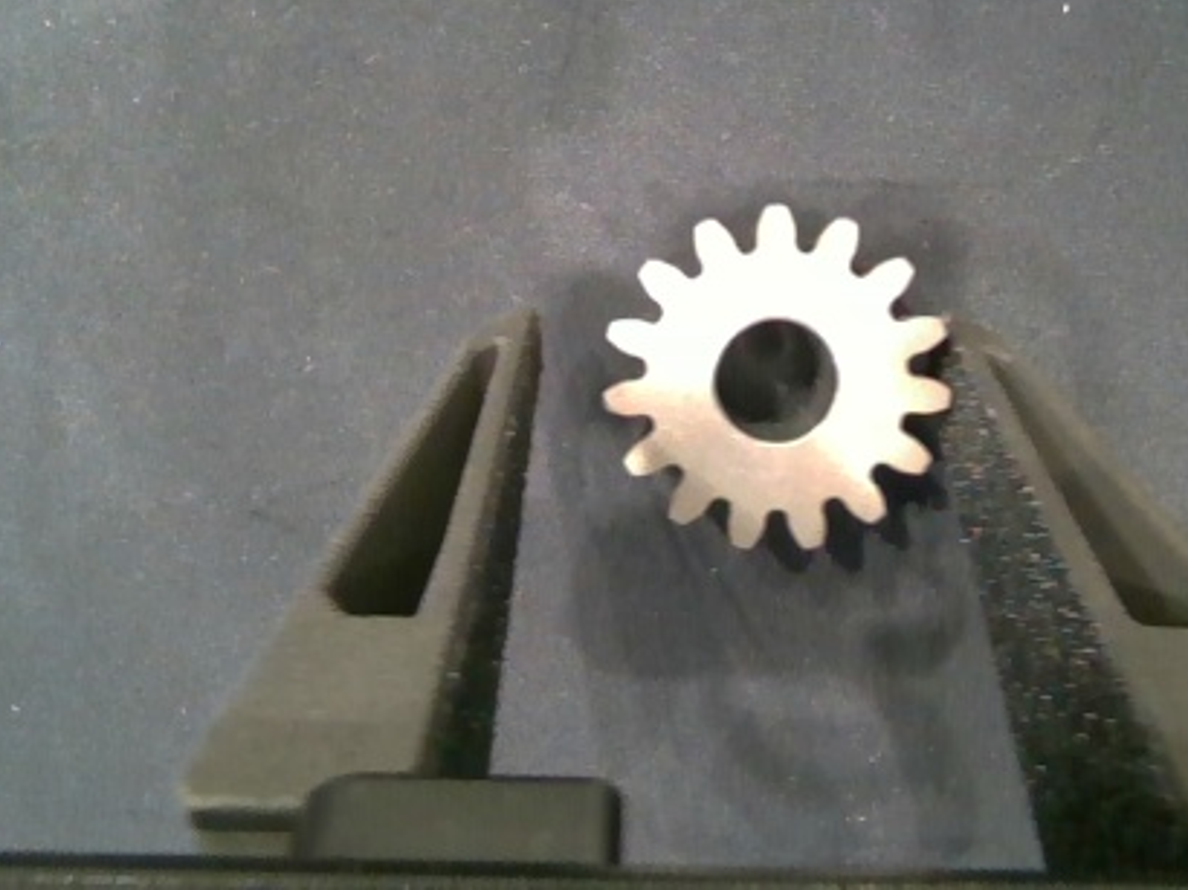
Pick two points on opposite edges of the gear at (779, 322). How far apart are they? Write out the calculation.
True size ≈ 3.7 cm
Edges: (771, 513), (784, 205)
Size in the image = √((784 - 771)² + (513 - 205)²) = 308 px
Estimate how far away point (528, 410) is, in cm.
11.0
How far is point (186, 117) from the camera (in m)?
0.139
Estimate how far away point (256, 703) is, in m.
0.068
